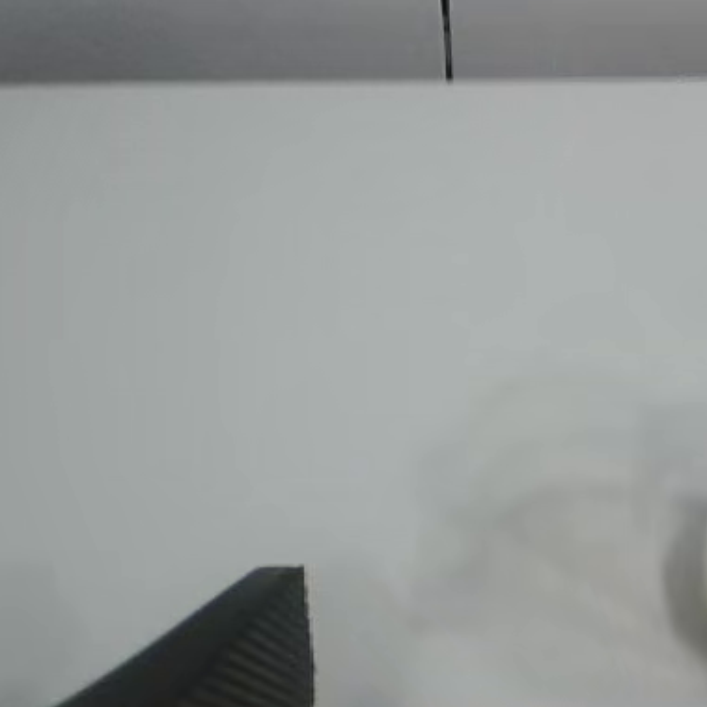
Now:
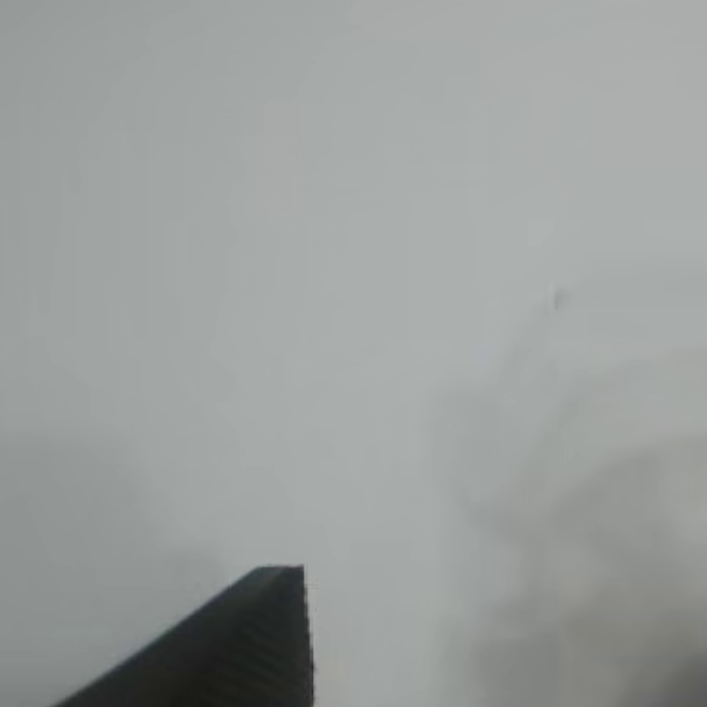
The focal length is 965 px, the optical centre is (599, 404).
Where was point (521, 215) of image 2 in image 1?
[477, 283]
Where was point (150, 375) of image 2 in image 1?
[189, 367]
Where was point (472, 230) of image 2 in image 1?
[440, 289]
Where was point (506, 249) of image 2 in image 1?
[464, 305]
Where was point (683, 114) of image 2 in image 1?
[600, 226]
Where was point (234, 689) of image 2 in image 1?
on the gripper
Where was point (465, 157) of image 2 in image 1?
[437, 236]
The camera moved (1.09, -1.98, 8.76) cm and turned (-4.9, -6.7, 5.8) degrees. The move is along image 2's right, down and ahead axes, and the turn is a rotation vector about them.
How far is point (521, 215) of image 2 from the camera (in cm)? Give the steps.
In image 1: (477, 283)
Lens distortion: small
Corrected for the turn = (477, 283) rotated by (4.9, 6.7, -5.8) degrees = (574, 207)
Parallax in x = 574 − 521 = 53 px
Pixels from centre = 574 − 599 = -25 px
Depth = (focal length × move right − pixels from centre × move ahead) ÷ parallax = (965 × 1.09 − (-25) × 8.76) ÷ 53 = (1051.85 − (-219)) ÷ 53 = 1270.85 ÷ 53 = 24.0 cm
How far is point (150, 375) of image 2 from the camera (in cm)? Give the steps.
In image 1: (189, 367)
Lens distortion: small
Corrected for the turn = (189, 367) rotated by (4.9, 6.7, -5.8) degrees = (309, 322)
Parallax in x = 309 − 150 = 159 px
Pixels from centre = 309 − 599 = -290 px
Depth = (focal length × move right − pixels from centre × move ahead) ÷ parallax = (965 × 1.09 − (-290) × 8.76) ÷ 159 = (1051.85 − (-2540.4)) ÷ 159 = 3592.25 ÷ 159 = 22.6 cm
